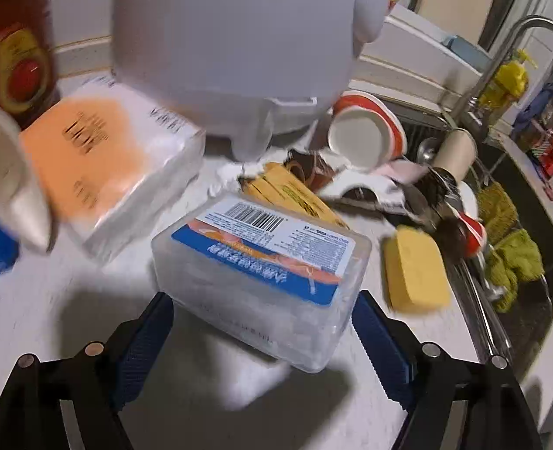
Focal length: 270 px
> How far does the white counter near (245, 432) lie from the point of view of this shot? Answer in a sentence.
Its depth is about 10.3 cm.
> The surface at (307, 259) to the surface at (149, 374), how far? Tell me briefly.
Looks like 9.6 cm.
